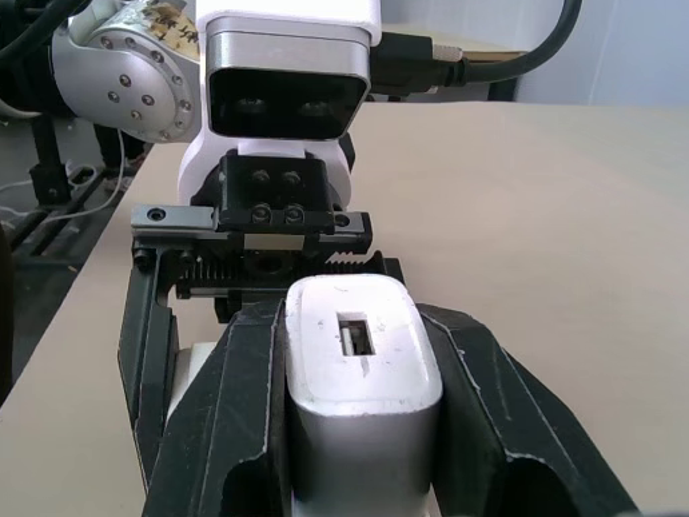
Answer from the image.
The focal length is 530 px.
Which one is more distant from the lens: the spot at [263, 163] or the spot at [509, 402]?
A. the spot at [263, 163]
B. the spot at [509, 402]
A. the spot at [263, 163]
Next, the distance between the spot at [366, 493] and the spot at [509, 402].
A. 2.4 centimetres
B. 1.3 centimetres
A. 2.4 centimetres
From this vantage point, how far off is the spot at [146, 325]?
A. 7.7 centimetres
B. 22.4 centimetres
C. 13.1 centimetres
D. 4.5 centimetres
C. 13.1 centimetres
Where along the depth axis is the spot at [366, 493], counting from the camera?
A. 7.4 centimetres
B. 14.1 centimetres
A. 7.4 centimetres
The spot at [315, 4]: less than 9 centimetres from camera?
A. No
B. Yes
A. No
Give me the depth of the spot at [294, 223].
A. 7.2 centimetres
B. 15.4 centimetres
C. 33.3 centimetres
B. 15.4 centimetres
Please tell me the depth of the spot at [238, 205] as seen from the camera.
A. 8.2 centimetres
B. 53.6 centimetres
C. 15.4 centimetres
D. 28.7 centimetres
C. 15.4 centimetres
